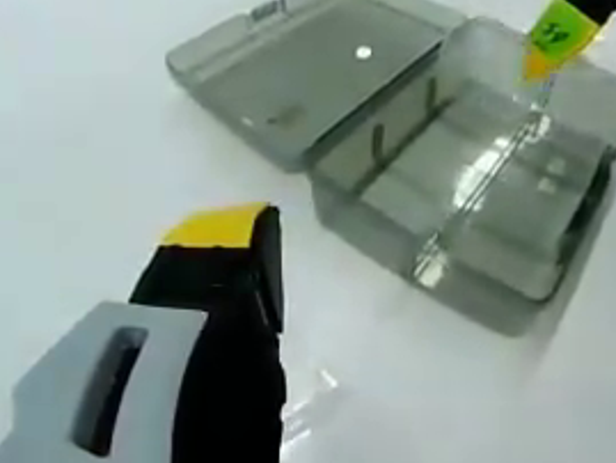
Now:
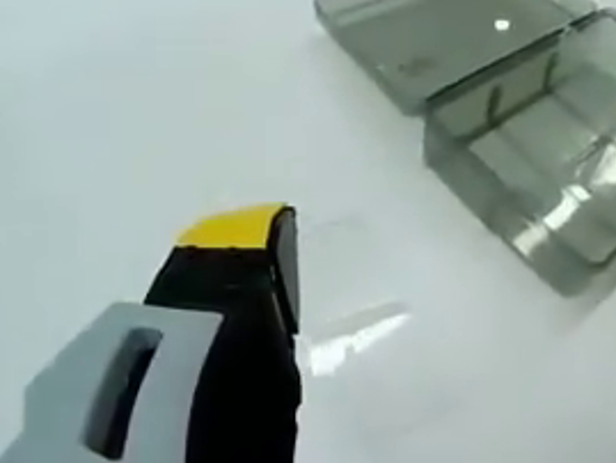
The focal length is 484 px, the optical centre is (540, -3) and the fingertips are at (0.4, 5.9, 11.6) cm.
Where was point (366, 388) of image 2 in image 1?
out of view
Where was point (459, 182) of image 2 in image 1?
[362, 238]
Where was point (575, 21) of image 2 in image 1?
[449, 36]
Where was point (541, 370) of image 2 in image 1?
[515, 425]
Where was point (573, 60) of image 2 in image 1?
[454, 79]
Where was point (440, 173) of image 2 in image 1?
[339, 232]
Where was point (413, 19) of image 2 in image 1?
[274, 62]
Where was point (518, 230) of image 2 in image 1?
[441, 278]
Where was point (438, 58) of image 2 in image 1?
[308, 102]
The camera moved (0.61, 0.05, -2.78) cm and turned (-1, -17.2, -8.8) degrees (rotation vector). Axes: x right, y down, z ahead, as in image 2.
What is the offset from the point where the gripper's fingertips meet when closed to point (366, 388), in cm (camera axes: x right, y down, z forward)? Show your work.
Match in image 1: out of view, so can't triangulate
Depth by eye ≈ 14.1 cm
Right of the camera ≈ -7.2 cm
Down from the camera ≈ 16.1 cm
Offset = (right, down, depth) - fingertips = (-7.2, 16.1, 14.1) - (0.4, 5.9, 11.6) = (-7.6, 10.2, 2.5) cm
Between the fingers? no
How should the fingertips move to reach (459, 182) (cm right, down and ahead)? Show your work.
Match in image 1: (362, 238)
Lens distortion: too large to triangulate
Depth by eye ≈ 22.6 cm
Right of the camera ≈ -4.1 cm
Down from the camera ≈ 9.2 cm
Offset = (right, down, depth) - fingertips = (-4.1, 9.2, 22.6) - (0.4, 5.9, 11.6) = (-4.5, 3.3, 11.0) cm
Between the fingers? no
